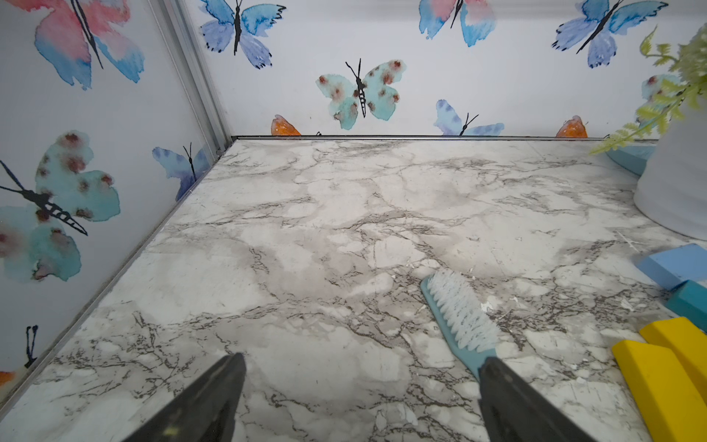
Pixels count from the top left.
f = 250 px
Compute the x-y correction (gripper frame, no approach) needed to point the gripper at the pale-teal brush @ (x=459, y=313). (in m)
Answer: 0.081 meters to the right, 0.059 meters down
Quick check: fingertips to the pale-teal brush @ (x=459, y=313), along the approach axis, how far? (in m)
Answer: 0.083 meters
